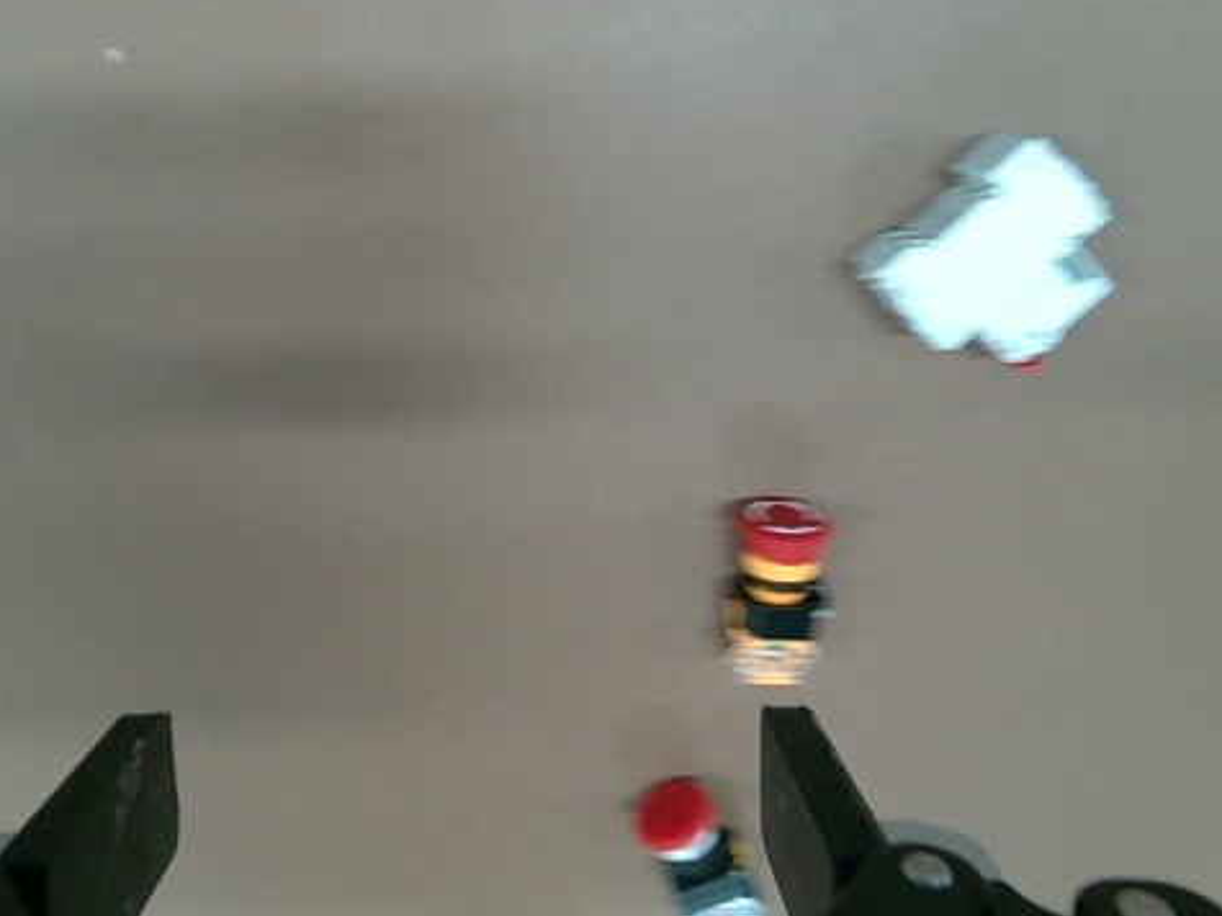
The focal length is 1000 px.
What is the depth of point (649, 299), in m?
0.411
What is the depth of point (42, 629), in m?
0.455
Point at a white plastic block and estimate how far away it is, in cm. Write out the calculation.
Position in the image: (994, 271)
Endpoints: (920, 335), (1082, 173)
Size in the image = sqrt((1082 - 920)^2 + (335 - 173)^2) = 229 px
True size: about 8.2 cm
Distance from the camera = focal length * true size / size in the image = 1000 * 8.2 / 229 = 35.8 cm
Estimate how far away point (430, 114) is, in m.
0.389
